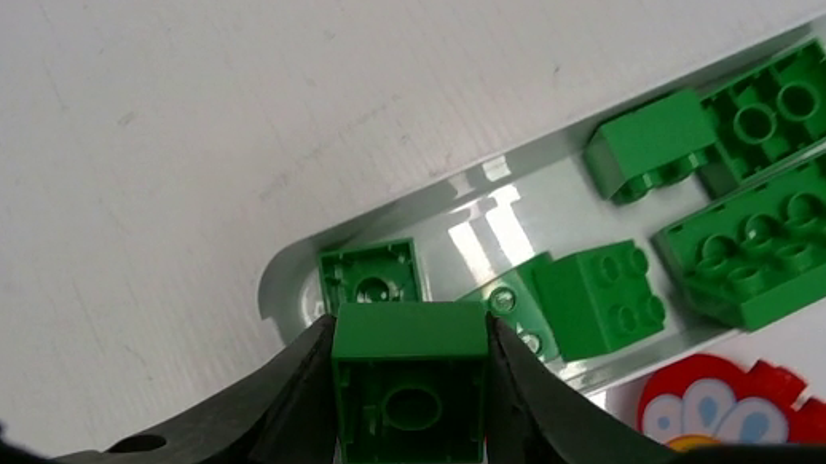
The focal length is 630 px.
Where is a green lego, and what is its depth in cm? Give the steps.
Location: (410, 359)
Endpoints: (409, 303), (409, 463)
Span in the image = 463 − 303 = 160 px
True span ≈ 3.5 cm
Distance = focal length × true span ÷ span in the image = 630 × 3.5 ÷ 160 = 13.8 cm
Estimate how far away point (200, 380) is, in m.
0.22
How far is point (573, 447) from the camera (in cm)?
7.5
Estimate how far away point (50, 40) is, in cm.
24.1
